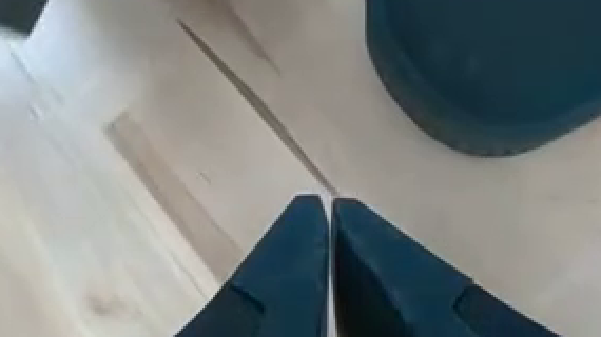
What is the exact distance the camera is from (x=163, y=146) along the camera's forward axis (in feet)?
0.726

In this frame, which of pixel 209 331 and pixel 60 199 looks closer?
pixel 209 331

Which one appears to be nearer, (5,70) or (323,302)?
(323,302)

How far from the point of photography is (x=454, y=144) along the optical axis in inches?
8.11

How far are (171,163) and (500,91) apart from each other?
0.103 meters

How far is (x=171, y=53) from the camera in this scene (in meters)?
0.228

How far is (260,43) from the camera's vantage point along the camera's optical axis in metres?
0.225

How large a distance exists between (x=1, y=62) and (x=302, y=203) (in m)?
0.179

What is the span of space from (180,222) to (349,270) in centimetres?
13.3

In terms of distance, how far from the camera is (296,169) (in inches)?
8.49

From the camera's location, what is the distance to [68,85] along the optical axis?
23.2 centimetres

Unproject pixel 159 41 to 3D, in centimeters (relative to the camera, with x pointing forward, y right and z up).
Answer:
(23.0, -4.8, 4.4)

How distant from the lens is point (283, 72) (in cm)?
22.2

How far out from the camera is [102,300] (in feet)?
0.707

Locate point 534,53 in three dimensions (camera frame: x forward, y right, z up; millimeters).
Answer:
(196, 67, 33)

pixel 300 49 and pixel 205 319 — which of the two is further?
pixel 300 49

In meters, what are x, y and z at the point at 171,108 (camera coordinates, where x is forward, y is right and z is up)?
(0.224, -0.042, 0.020)

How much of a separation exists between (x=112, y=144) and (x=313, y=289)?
0.164 m

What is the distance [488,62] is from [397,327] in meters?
0.138

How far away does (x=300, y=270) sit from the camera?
79 millimetres

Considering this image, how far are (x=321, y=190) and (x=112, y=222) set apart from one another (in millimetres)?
68
